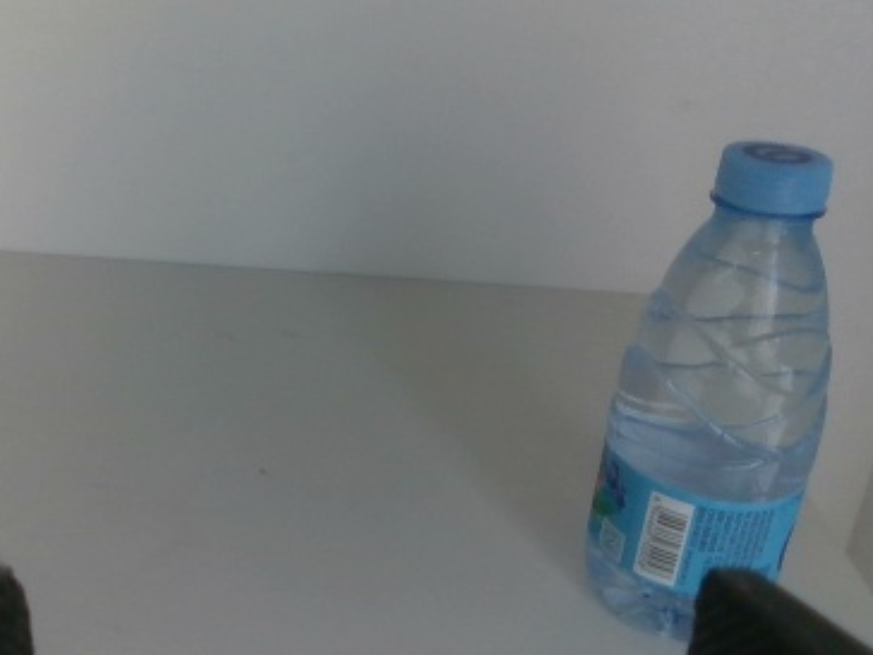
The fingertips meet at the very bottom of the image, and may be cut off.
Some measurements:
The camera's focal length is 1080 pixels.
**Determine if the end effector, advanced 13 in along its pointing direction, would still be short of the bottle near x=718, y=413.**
no

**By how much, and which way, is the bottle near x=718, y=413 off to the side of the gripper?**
right 118 mm

